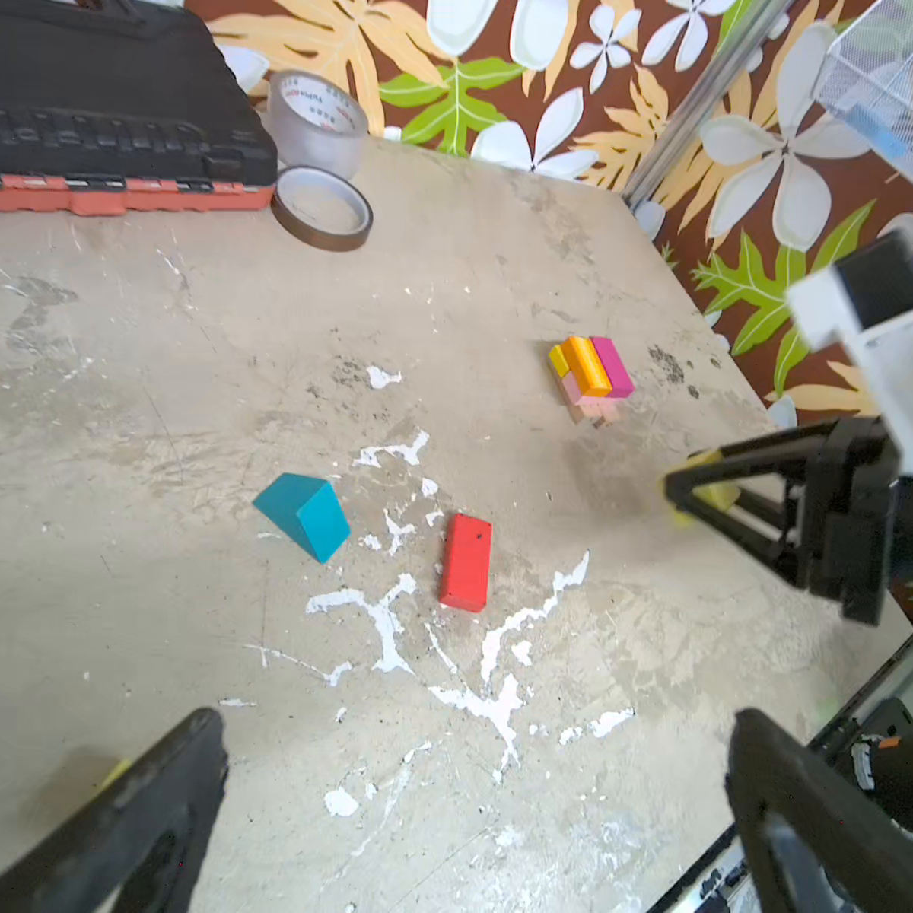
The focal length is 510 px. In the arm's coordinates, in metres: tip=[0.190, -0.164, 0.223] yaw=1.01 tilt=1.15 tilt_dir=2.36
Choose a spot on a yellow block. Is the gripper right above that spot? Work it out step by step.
Yellow block: pixel (583, 359)
Going straight down, the gripper lands at: (278, 817)
Offset right in the image: about 0.199 m
Offset up in the image: about 0.338 m
Image right, in the arm's axes = (cos(yaw), sin(yaw)) = (cos(1.01), sin(1.01)) = (0.532, 0.847)
Image up, in the arm's axes = (-sin(yaw), cos(yaw)) = (-0.847, 0.532)
Move = offset right * image right + offset up * image up = 0.199 * (0.532, 0.847) + 0.338 * (-0.847, 0.532) = (-0.180, 0.348) m
New position = tip + move = (0.190, -0.164) + (-0.180, 0.348) = (0.010, 0.184) m
Distance to move = sqrt((-0.180)^2 + 0.348^2) = 0.392 m
Lined up (within 0.02 m)? 0.392 >= 0.02, so no
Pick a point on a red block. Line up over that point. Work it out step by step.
Red block: pixel (466, 549)
Going straight down, the gripper lands at: (278, 817)
Offset right in the image: about 0.094 m
Offset up in the image: about 0.146 m
Image right, in the arm's axes = (cos(yaw), sin(yaw)) = (cos(1.01), sin(1.01)) = (0.532, 0.847)
Image up, in the arm's axes = (-sin(yaw), cos(yaw)) = (-0.847, 0.532)
Move = offset right * image right + offset up * image up = 0.094 * (0.532, 0.847) + 0.146 * (-0.847, 0.532) = (-0.074, 0.157) m
New position = tip + move = (0.190, -0.164) + (-0.074, 0.157) = (0.116, -0.007) m
Distance to move = sqrt((-0.074)^2 + 0.157^2) = 0.174 m
Already lined up (within 0.02 m)? 0.174 >= 0.02, so no
